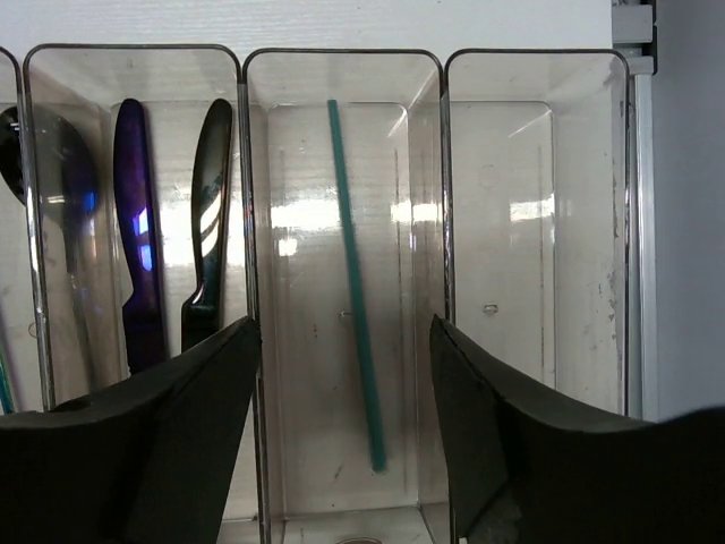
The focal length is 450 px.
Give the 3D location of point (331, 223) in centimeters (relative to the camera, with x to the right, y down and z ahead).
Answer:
(-1.7, -2.9, 23.3)

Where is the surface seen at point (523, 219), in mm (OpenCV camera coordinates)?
(88, -33, 242)

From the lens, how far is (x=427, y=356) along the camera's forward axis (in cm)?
23.5

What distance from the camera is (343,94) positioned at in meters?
0.22

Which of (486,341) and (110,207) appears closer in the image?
(110,207)

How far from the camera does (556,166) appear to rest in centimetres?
24.2

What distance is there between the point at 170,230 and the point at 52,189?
0.184 ft

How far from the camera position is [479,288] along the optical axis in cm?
24.3

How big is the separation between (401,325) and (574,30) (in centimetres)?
18.6

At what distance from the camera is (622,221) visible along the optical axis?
0.27 meters

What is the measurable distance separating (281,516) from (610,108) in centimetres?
28.7

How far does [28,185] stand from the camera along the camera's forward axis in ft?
0.53

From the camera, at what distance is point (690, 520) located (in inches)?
1.51

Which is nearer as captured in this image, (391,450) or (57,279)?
(57,279)

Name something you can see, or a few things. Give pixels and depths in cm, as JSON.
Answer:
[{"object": "spoon", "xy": [52, 170], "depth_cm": 17.8}, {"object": "dark purple knife", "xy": [136, 239], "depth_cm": 21.8}, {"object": "containers", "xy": [436, 68], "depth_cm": 17.6}, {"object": "green chopstick", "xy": [357, 295], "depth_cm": 23.7}, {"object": "black knife", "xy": [210, 215], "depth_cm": 22.4}]

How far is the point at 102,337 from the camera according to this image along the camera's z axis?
0.729 feet

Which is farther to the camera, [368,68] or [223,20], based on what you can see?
[223,20]

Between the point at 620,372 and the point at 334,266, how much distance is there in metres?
0.18
